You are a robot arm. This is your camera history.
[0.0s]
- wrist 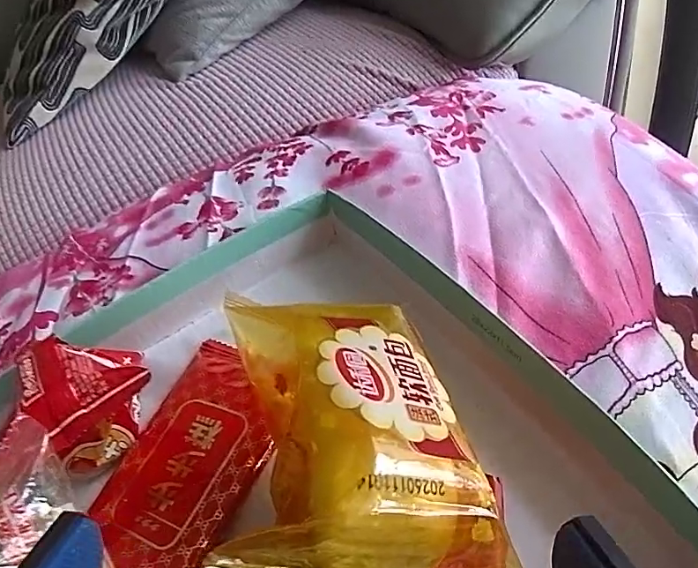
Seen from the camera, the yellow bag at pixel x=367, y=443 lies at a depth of 11.1 centimetres.
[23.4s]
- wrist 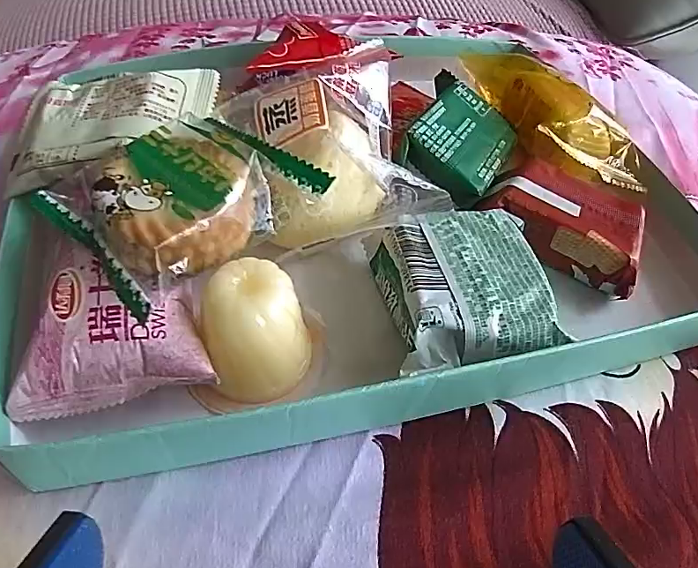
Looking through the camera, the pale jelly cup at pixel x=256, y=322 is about 14.7 centimetres away.
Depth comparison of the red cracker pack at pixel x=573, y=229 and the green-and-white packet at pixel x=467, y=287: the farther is the red cracker pack.
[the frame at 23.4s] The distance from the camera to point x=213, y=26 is 37.9 centimetres.
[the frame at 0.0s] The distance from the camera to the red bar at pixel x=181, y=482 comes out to 17.5 centimetres.
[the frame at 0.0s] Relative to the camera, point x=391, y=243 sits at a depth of 23.2 centimetres.
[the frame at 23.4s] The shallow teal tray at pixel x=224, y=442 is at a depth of 14.2 centimetres.
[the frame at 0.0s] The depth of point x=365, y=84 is 41.8 centimetres.
